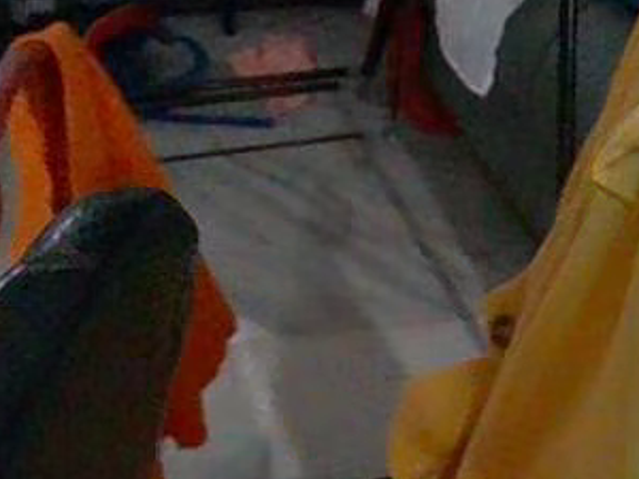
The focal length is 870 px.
Prompt: What's the range from the camera to the spot at (x=254, y=448), in centimeters? Use a full sentence.
Response: Seen from the camera, the spot at (x=254, y=448) lies at a depth of 96.4 cm.

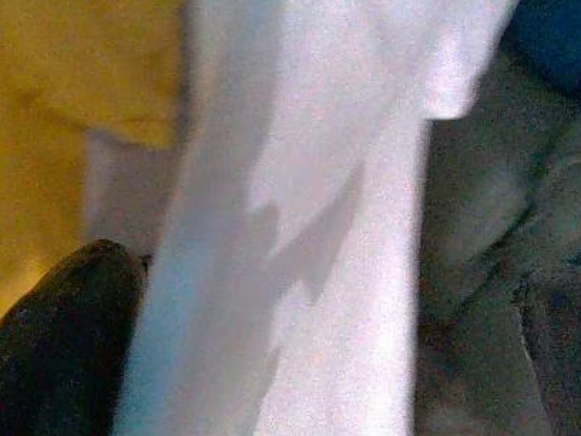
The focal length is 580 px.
Prompt: What's the range from the camera to the spot at (x=490, y=245), in centimeters? Use a full sentence.
Response: Seen from the camera, the spot at (x=490, y=245) lies at a depth of 51.4 cm.

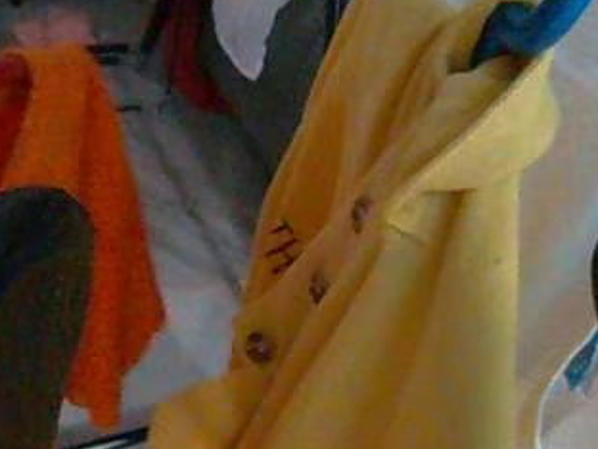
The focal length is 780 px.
Prompt: What's the range from the camera to the spot at (x=161, y=438), in centimeters? Use a full sentence.
Response: Seen from the camera, the spot at (x=161, y=438) lies at a depth of 33.2 cm.

